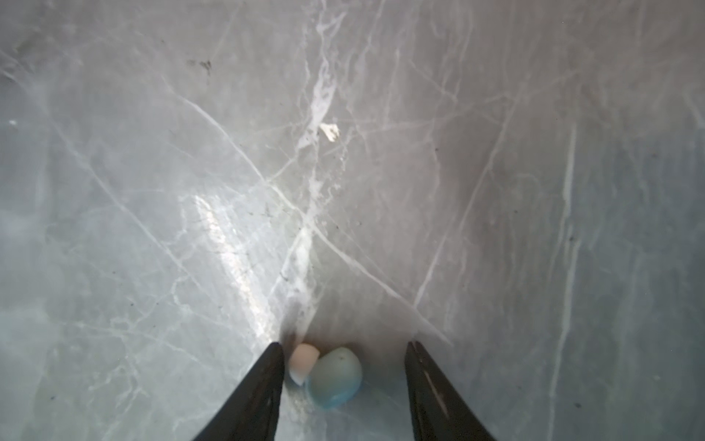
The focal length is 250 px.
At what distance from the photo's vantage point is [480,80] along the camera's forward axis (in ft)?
0.303

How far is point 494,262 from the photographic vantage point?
0.095 metres

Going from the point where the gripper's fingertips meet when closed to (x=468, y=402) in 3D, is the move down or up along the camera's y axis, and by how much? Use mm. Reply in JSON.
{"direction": "down", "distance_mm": 20}

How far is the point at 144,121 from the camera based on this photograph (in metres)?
0.097

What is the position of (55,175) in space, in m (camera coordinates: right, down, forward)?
(-0.115, -0.014, 0.098)

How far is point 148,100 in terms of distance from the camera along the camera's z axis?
9.6cm

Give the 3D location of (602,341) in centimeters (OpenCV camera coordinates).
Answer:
(10.0, 4.6, 9.5)

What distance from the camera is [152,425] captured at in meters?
0.102

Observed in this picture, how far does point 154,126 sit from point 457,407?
134 millimetres

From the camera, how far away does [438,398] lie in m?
0.066

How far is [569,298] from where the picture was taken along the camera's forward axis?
0.095 m

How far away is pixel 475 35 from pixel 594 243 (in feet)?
0.284

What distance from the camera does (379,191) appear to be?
0.313 ft

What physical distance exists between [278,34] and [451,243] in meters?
0.100

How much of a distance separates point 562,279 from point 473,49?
88 mm

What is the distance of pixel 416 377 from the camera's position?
8.1 cm

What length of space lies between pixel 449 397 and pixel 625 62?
126 mm

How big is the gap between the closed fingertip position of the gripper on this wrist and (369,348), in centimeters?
1.1

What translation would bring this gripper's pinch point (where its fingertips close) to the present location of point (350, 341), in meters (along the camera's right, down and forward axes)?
(0.003, -0.003, 0.004)

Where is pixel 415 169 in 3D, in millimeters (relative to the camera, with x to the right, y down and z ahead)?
(27, -16, 95)

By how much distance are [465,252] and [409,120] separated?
52 millimetres

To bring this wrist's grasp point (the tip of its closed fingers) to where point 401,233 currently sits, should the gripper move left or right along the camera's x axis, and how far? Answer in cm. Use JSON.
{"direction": "right", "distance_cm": 2.3}
